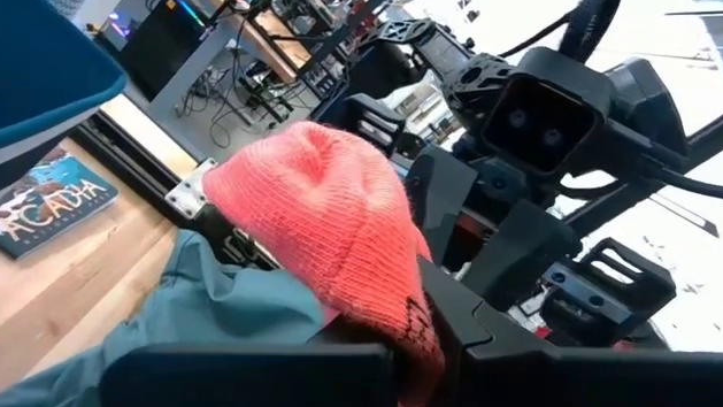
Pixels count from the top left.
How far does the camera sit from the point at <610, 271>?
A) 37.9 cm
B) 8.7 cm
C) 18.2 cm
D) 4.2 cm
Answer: C
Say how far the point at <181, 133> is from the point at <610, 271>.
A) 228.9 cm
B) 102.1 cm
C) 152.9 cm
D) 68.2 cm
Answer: A
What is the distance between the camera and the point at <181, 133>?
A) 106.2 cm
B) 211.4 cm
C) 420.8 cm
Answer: B
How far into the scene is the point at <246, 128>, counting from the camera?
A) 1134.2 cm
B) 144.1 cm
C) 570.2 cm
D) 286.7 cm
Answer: D
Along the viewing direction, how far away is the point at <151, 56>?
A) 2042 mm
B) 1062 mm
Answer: A
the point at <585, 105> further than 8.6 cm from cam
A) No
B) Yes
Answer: B
